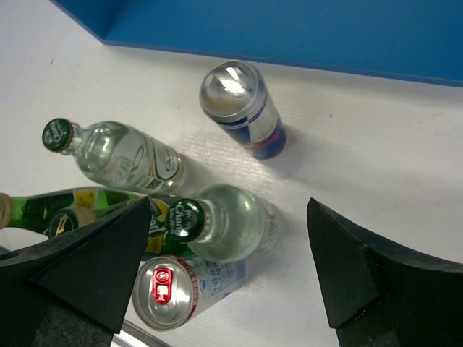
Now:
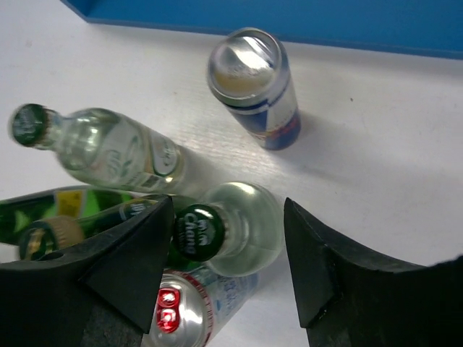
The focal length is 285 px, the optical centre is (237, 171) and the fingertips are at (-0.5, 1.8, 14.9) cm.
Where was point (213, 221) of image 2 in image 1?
[197, 211]
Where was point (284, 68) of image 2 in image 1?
[260, 92]
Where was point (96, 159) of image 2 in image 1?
[108, 164]
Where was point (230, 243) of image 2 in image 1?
[210, 231]
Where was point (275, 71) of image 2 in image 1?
[253, 94]
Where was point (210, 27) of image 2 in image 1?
[210, 50]
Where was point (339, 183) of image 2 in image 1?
[319, 188]
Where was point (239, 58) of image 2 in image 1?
[223, 85]
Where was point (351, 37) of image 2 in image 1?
[329, 62]
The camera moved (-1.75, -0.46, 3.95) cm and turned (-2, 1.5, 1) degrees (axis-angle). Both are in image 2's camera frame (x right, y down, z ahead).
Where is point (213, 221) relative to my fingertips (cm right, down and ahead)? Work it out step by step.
In image 1: (197, 211)
Lens distortion: small
Corrected for the turn = (197, 211) rotated by (2, -1.5, -1) degrees = (190, 202)
Disparity in x = 190 − 213 = -23 px
Pixels from centre = 190 − 237 = -47 px
Depth = (focal length × move right − pixels from centre × move ahead) / disparity = (285 × (-1.75) − (-47) × 3.95) / (-23) = (-498.75 − (-185.65)) / (-23) = -313.1 / (-23) = 13.6 cm
Right of the camera = (x − centre x) × depth / focal length = (213 − 237) × 13.6 / 285 = -1.1 cm
Down from the camera = (y − centre y) × depth / focal length = (221 − 171) × 13.6 / 285 = 2.4 cm
From the fingertips = (right, down, depth) − fingertips = (-1.1, 2.4, 13.6) − (-0.5, 1.8, 14.9) = (-0.6, 0.6, -1.3) cm
If I closed now, would that point be between the fingertips? yes
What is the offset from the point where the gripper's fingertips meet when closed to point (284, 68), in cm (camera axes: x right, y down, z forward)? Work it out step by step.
In image 1: (260, 92)
Lens distortion: small
Corrected for the turn = (260, 92) rotated by (2, -1.5, -1) degrees = (251, 81)
Disparity in x = 251 − 284 = -33 px
Pixels from centre = 251 − 237 = 14 px
Depth = (focal length × move right − pixels from centre × move ahead) / disparity = (285 × (-1.75) − 14 × 3.95) / (-33) = (-498.75 − 55.3) / (-33) = -554.05 / (-33) = 16.8 cm
Right of the camera = (x − centre x) × depth / focal length = (284 − 237) × 16.8 / 285 = 2.8 cm
Down from the camera = (y − centre y) × depth / focal length = (68 − 171) × 16.8 / 285 = -6.1 cm
From the fingertips = (right, down, depth) − fingertips = (2.8, -6.1, 16.8) − (-0.5, 1.8, 14.9) = (3.3, -7.9, 1.9) cm
If I closed now, would that point be between the fingertips? no
